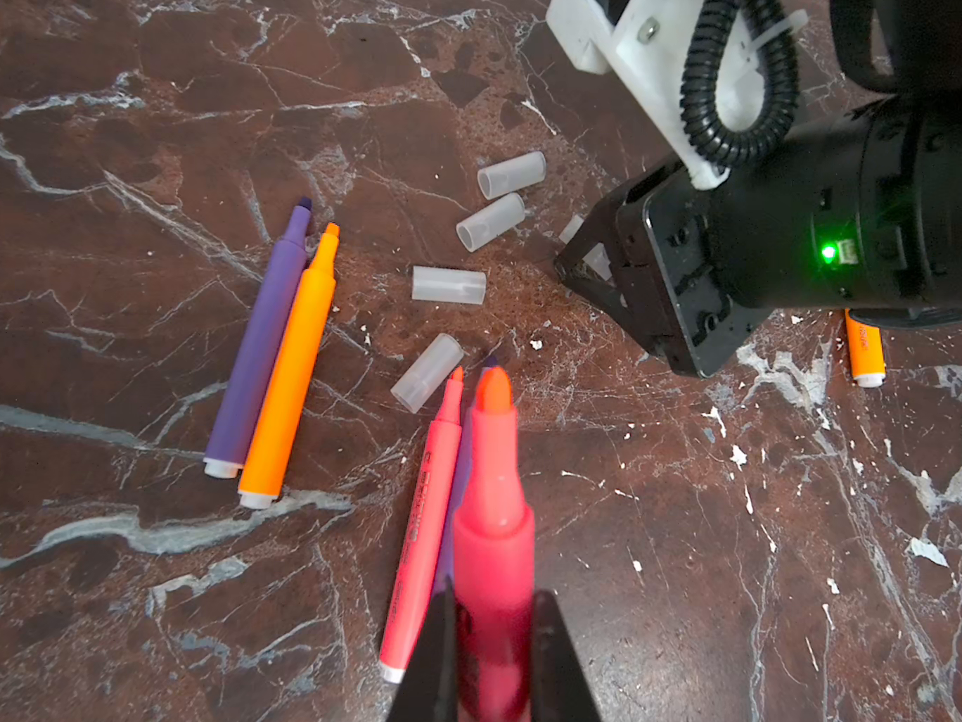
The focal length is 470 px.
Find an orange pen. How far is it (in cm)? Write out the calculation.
Location: (285, 397)
Opposite edges: (255, 508), (330, 224)
Apparent size = √((330 - 255)² + (508 - 224)²) = 294 px
Real size ≈ 12.2 cm
Depth = focal length × real size / apparent size = 470 × 12.2 / 294 = 19.5 cm
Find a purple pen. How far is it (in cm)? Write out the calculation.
Location: (238, 415)
Opposite edges: (218, 477), (308, 199)
Apparent size = √((308 - 218)² + (477 - 199)²) = 292 px
Real size ≈ 12.3 cm
Depth = focal length × real size / apparent size = 470 × 12.3 / 292 = 19.8 cm
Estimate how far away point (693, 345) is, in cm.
16.4
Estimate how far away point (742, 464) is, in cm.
26.2
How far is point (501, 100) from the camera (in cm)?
27.9
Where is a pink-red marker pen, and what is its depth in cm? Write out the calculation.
Location: (496, 521)
Opposite edges: (455, 571), (534, 571)
Apparent size = 534 - 455 = 79 px
Real size ≈ 1.3 cm
Depth = focal length × real size / apparent size = 470 × 1.3 / 79 = 7.7 cm
